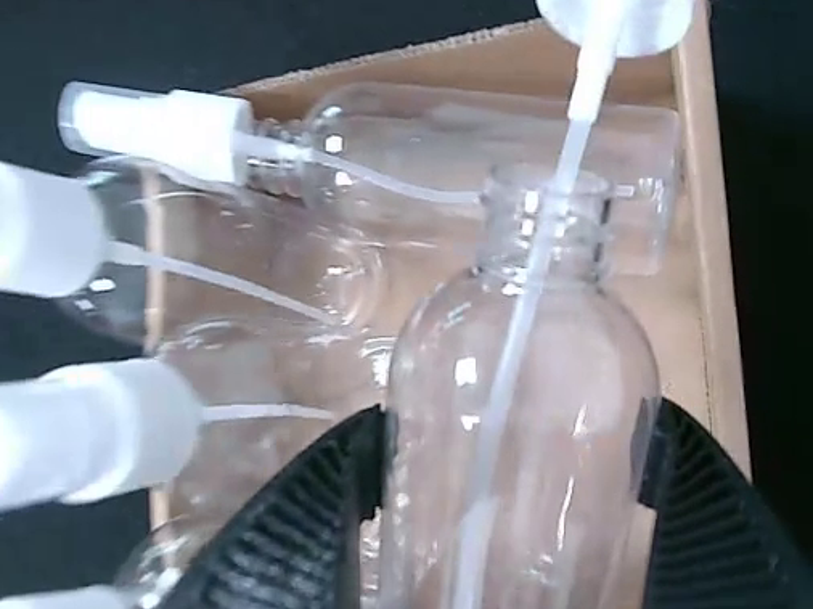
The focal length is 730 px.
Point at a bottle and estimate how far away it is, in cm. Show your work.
Location: (498, 564)
Opposite edges: (390, 438), (645, 451)
Apparent span = sqrt((645 - 390)^2 + (451 - 438)^2) = 255 px
Physical span ≈ 4.4 cm
Distance from the camera = focal length * physical span / apparent span = 730 * 4.4 / 255 = 12.6 cm
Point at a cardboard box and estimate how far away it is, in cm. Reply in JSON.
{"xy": [683, 304], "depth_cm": 19.9}
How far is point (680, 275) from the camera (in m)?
0.200
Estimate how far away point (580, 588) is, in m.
0.126
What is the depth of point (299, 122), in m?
0.201
